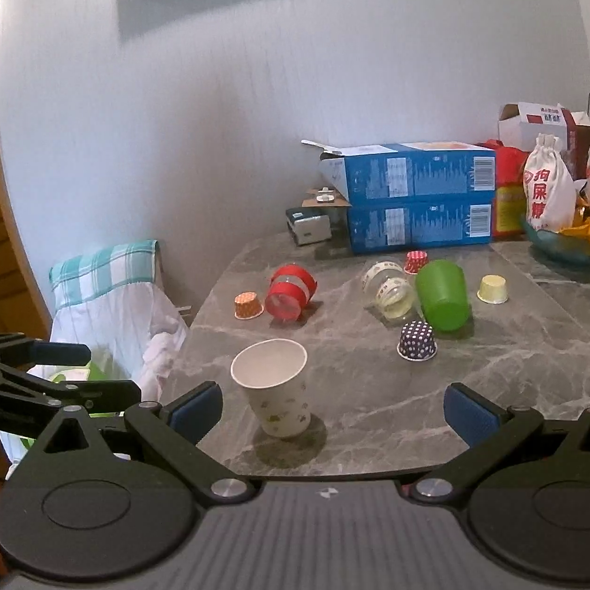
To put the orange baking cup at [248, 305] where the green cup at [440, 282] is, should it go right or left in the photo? right
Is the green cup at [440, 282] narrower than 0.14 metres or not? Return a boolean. True
